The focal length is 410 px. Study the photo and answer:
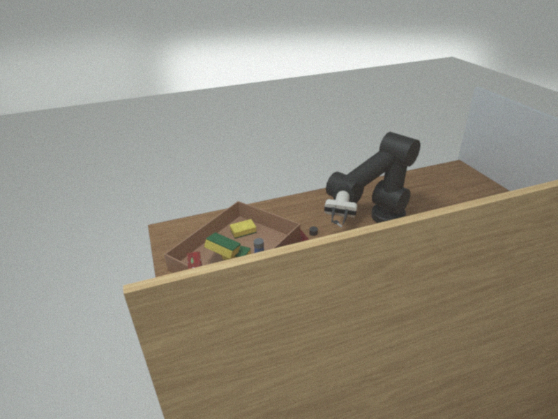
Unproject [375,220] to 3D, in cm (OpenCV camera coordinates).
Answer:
(38.7, 4.3, 165.6)

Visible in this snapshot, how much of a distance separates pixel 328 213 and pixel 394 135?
0.374m

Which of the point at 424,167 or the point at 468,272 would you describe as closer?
the point at 468,272

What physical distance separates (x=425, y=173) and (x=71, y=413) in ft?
6.320

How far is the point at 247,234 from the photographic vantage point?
1605 millimetres

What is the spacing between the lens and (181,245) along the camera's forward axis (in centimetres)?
146.7

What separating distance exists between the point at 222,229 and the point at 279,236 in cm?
23.4

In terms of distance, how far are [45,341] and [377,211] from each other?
1.783 metres

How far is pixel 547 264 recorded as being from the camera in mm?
1036

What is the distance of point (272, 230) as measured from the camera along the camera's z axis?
163.3cm

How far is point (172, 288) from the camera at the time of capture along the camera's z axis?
0.676 meters

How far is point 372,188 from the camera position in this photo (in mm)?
1885

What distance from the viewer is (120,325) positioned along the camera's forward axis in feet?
7.169

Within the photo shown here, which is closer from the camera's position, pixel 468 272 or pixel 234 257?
pixel 468 272

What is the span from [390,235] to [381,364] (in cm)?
41.1

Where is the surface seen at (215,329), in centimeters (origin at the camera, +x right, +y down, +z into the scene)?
(-11.6, 22.0, 75.9)

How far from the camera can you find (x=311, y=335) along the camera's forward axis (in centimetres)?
86.5

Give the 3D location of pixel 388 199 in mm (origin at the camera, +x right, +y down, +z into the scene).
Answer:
(420, -39, 1588)

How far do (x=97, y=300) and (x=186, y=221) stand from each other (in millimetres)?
1019

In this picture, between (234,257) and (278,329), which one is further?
(234,257)

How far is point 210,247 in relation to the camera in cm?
142.2

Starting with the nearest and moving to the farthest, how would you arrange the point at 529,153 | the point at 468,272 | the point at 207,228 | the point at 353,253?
the point at 353,253, the point at 468,272, the point at 207,228, the point at 529,153

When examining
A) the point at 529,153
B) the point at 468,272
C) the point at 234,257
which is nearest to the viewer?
the point at 468,272
